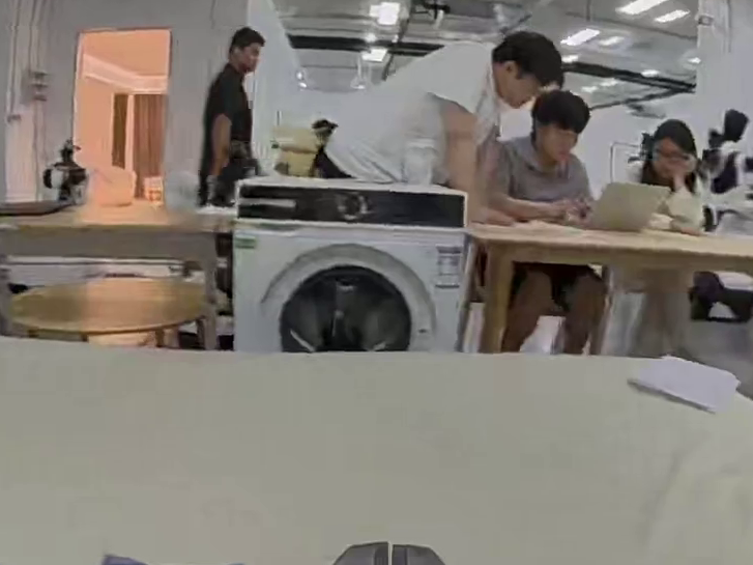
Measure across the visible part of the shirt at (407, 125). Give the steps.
Real span ≈ 60.6 cm
Endpoints: (337, 166), (491, 77)
Span in pixels = √((491 − 337)² + (166 − 77)²) = 178 px
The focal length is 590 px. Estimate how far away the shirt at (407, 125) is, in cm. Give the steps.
Depth = focal length × real span ÷ span in pixels = 590 × 60.6 ÷ 178 = 200.9 cm
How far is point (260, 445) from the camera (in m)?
0.661
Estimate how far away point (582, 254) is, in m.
1.521
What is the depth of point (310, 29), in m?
8.069
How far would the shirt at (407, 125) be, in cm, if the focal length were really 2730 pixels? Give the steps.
Depth = focal length × real span ÷ span in pixels = 2730 × 60.6 ÷ 178 = 929.4 cm
